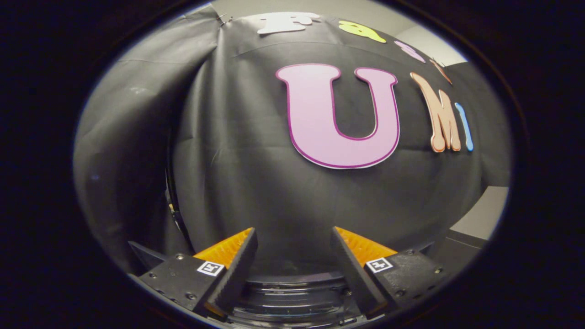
[INFO] depth reading for the spot at (174, 127) (cm): 24.2
[INFO] measured depth of the black cloth wall at (256, 174) (cm): 31.9
[INFO] the spot at (401, 98) camera depth (cm): 27.8
[INFO] depth at the spot at (316, 63) (cm): 28.2
[INFO] closer one (the spot at (169, 141), the spot at (406, 241)): spot at (169, 141)
[INFO] distance from camera to the spot at (226, 71) (cm): 29.3
[INFO] estimated 3D distance, the spot at (401, 98) to the black cloth wall at (256, 174) (cm): 43.9
